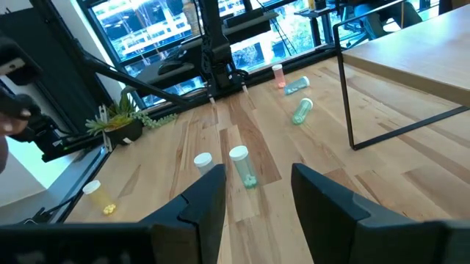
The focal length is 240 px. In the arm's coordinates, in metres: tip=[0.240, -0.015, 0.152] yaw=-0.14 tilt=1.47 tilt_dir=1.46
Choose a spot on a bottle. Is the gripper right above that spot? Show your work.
Bottle: at (305, 105)
Going straight down, the gripper lands: below the image
Gap right in the image ≈ 0.085 m
Gap up in the image ≈ 0.367 m
Image right, in the arm's axes = (cos(yaw), sin(yaw)) = (cos(-0.14), sin(-0.14)) = (0.990, -0.140)
Image up, in the arm's axes = (-sin(yaw), cos(yaw)) = (0.140, 0.990)
Move = gap right × image right + gap up × image up = 0.085 × (0.990, -0.140) + 0.367 × (0.140, 0.990) = (0.136, 0.351) m
New position = tip + move = (0.240, -0.015) + (0.136, 0.351) = (0.376, 0.336) m
Distance to move = √(0.136² + 0.351²) = 0.376 m
Lined up (within 0.02 m)? 0.376 ≥ 0.02, so no
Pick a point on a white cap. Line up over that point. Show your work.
White cap: at (239, 152)
Going straight down, the gripper lands: below the image
Gap right in the image ≈ -0.046 m
Gap up in the image ≈ 0.196 m
Image right, in the arm's axes = (cos(yaw), sin(yaw)) = (cos(-0.14), sin(-0.14)) = (0.990, -0.140)
Image up, in the arm's axes = (-sin(yaw), cos(yaw)) = (0.140, 0.990)
Move = gap right × image right + gap up × image up = -0.046 × (0.990, -0.140) + 0.196 × (0.140, 0.990) = (-0.018, 0.200) m
New position = tip + move = (0.240, -0.015) + (-0.018, 0.200) = (0.222, 0.185) m
Distance to move = √((-0.018)² + 0.200²) = 0.201 m
Lined up already (within 0.02 m)? 0.201 ≥ 0.02, so no
